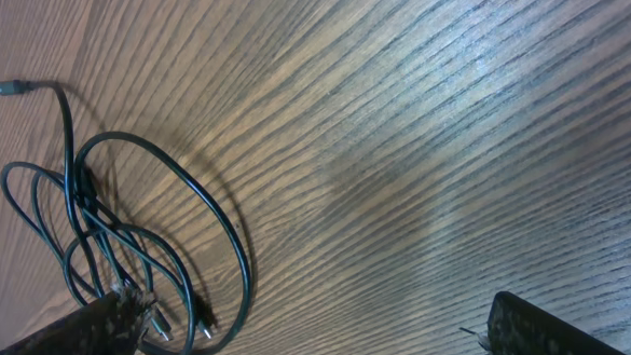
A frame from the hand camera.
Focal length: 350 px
[request] Which of these is closer to the viewer: pixel column 520, row 195 or pixel column 37, row 242?
[reply] pixel column 520, row 195
[request] What's the spatial distance between pixel column 37, row 242 and pixel column 520, row 195? I need it in meters.
[reply] 0.424
[request] Give an estimate of the distance between pixel column 58, row 7 and pixel column 250, row 324. I need it in meters.
[reply] 0.256
